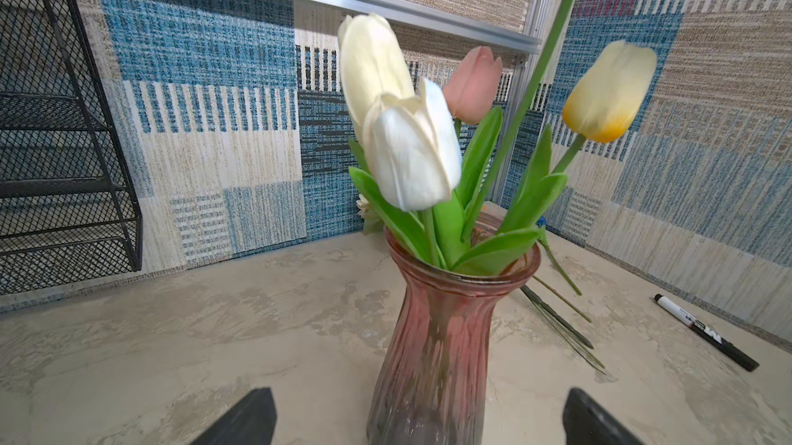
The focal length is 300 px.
If you stuck a marker halfway between the pink tulip at x=473, y=84 and the yellow tulip at x=602, y=104, which side of the marker would the pink tulip at x=473, y=84 be on, right or left?
Answer: left
If a conveyor moved the yellow tulip at x=602, y=104 sideways until it reached the gripper, would it carry the yellow tulip at x=602, y=104 right or left in the camera image?
Answer: left
